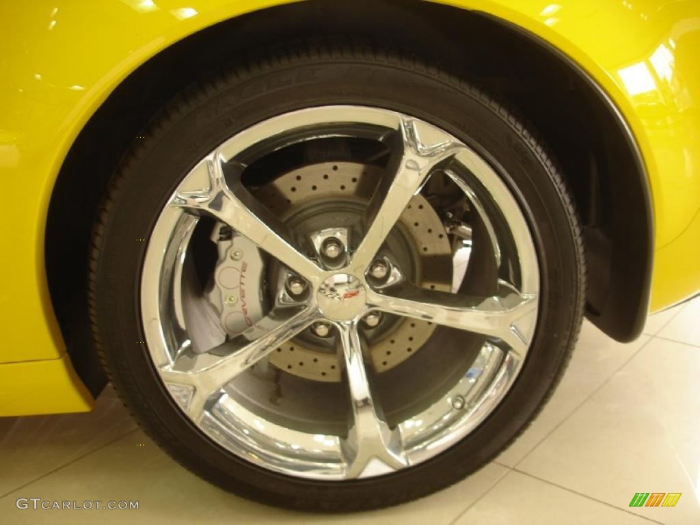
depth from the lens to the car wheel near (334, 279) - 139 centimeters
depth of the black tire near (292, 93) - 130 centimeters
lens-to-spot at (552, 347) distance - 141 centimeters
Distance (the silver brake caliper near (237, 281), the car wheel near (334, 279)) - 17 centimeters
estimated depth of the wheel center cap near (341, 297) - 140 centimeters
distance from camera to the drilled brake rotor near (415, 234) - 153 centimeters
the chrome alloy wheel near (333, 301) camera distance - 140 centimeters
